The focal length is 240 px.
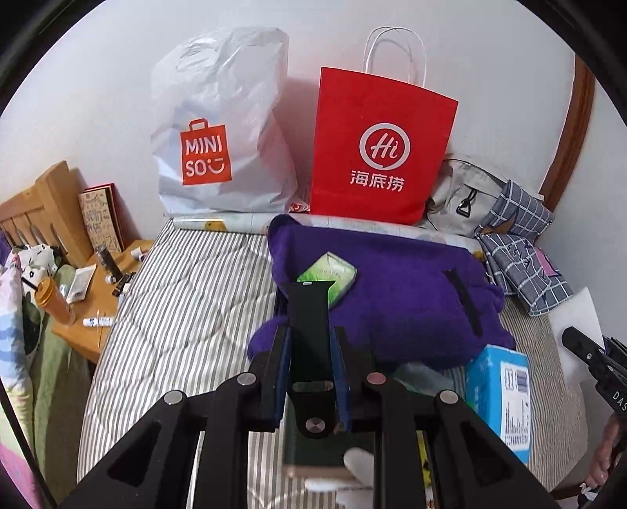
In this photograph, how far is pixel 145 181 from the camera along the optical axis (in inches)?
19.41

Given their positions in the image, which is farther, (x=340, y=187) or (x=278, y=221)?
(x=340, y=187)

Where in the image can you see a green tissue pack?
(329, 274)

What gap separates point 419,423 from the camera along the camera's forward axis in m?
0.060

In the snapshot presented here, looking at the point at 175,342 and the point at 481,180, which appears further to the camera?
the point at 481,180

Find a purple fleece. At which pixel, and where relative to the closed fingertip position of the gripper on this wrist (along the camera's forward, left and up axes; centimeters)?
(400, 290), offset (21.6, -13.8, 0.8)

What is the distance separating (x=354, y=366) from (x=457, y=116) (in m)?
0.567

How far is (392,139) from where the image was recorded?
329mm

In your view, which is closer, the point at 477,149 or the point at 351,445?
the point at 351,445

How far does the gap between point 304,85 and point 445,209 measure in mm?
378

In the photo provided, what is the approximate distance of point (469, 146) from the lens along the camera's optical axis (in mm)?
421

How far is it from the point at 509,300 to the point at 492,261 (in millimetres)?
93

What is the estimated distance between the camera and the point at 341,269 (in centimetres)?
32.7

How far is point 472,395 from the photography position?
8.81 inches

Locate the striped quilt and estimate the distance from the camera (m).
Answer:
(188,298), 0.310 m

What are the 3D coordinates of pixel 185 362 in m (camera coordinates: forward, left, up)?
(0.249, 0.149, -0.109)

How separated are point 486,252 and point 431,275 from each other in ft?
0.489

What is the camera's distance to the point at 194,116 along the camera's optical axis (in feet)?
0.866

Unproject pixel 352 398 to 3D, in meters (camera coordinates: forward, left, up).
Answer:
(0.068, -0.014, -0.040)

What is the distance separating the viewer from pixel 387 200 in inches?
16.37
